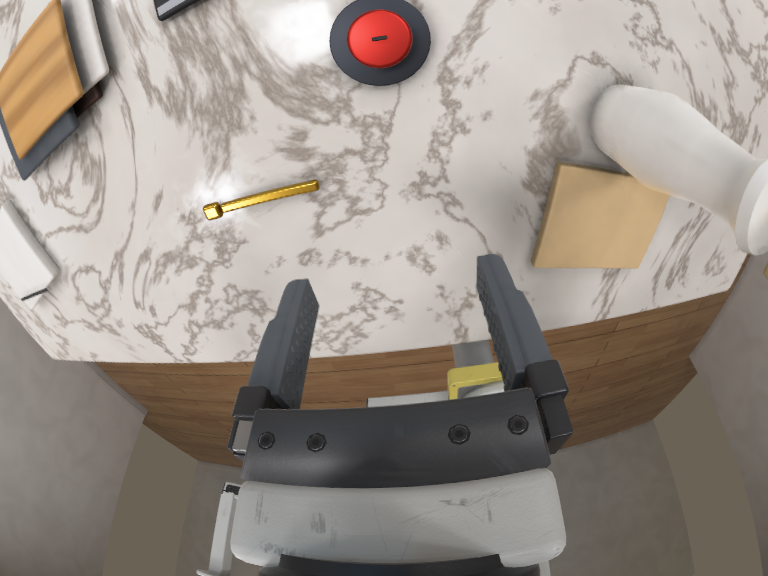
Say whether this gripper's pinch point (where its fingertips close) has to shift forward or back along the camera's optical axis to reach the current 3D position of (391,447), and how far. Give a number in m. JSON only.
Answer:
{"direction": "back", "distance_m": 0.070}

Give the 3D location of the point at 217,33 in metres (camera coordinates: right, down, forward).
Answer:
(-0.180, -0.274, 0.227)

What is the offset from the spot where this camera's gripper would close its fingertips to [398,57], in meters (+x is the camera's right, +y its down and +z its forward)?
(0.009, -0.207, 0.103)

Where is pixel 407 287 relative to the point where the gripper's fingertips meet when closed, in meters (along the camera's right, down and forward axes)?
(0.031, 0.002, 0.340)

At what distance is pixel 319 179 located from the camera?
35.6cm

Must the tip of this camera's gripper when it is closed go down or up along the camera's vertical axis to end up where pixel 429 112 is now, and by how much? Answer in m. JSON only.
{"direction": "up", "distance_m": 0.187}

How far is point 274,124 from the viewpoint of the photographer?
1.009ft

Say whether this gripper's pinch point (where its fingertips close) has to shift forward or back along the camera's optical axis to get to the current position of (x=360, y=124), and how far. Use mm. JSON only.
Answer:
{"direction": "forward", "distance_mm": 182}

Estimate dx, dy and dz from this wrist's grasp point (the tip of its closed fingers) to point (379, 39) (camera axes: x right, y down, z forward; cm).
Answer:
(-0.8, -21.8, 8.9)

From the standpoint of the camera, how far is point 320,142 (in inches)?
12.80

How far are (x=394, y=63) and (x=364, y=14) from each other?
0.056 m

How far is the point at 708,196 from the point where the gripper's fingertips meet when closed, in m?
0.258

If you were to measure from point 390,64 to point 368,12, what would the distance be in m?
0.056

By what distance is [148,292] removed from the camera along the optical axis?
48.2 cm

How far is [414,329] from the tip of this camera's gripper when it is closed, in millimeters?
414

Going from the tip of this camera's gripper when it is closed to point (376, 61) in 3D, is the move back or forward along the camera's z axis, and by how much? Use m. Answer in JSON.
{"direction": "forward", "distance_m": 0.106}

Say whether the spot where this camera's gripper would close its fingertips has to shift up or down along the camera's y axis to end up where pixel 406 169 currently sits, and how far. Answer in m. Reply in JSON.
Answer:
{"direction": "up", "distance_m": 0.135}

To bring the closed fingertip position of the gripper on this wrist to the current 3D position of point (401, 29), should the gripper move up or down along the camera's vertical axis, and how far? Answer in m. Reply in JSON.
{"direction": "up", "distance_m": 0.228}

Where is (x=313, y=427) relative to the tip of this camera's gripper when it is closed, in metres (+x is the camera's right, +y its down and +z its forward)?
(-0.020, 0.035, -0.063)

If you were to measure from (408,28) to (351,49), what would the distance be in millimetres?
55
